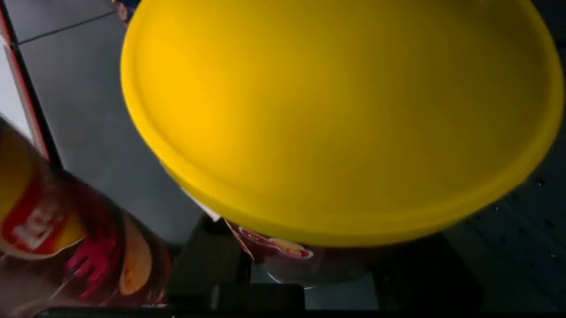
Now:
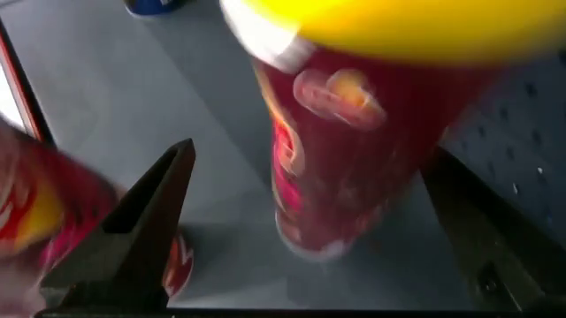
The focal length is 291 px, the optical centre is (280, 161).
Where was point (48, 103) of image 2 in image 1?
[58, 134]
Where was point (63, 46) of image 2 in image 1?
[76, 82]
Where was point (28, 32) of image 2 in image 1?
[46, 69]
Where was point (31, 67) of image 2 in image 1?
[46, 101]
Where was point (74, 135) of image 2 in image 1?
[80, 164]
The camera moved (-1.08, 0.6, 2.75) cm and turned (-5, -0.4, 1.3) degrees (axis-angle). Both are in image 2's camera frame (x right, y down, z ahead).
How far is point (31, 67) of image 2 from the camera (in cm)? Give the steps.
In image 1: (46, 101)
Lens distortion: small
With the camera's turn undone = (46, 101) rotated by (5, 0.4, -1.3) degrees = (43, 80)
Disparity in y = 80 - 67 = 13 px
Pixels from centre = 80 - 161 = -81 px
Depth = (focal length · move down - pixels from centre · move ahead) / disparity = (291 · 0.6 - (-81) · 2.75) / 13 = (174.6 - (-222.75)) / 13 = 397.35 / 13 = 30.6 cm
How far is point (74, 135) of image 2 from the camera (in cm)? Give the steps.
In image 1: (80, 164)
Lens distortion: small
With the camera's turn undone = (80, 164) rotated by (5, 0.4, -1.3) degrees = (82, 143)
Disparity in x = 82 - 74 = 8 px, too small to triangulate
Depth ≈ 26.7 cm
